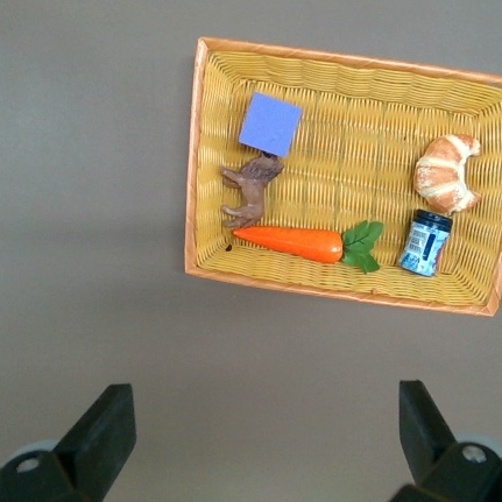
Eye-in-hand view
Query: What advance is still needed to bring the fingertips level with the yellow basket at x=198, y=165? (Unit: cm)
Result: 38.9
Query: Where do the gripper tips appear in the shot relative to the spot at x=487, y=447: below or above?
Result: above
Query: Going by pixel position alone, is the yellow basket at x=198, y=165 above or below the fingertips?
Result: above
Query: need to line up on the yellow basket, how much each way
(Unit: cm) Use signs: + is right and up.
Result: [-10.5, 8.5]
